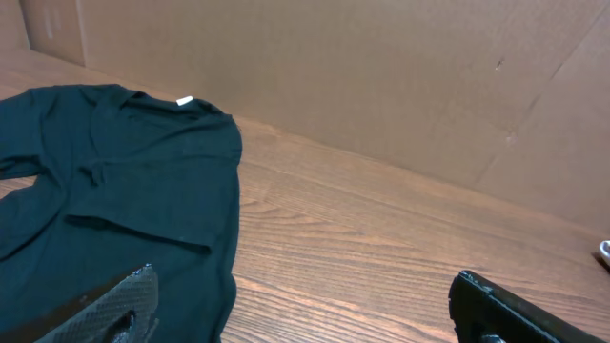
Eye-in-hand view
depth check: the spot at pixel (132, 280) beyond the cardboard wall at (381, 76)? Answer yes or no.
no
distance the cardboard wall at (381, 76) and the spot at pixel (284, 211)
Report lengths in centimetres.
30.9
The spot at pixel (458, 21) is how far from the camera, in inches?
19.3
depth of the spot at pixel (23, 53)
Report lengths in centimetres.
55.6
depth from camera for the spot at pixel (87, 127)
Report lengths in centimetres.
41.0
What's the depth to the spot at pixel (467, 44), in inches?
20.0
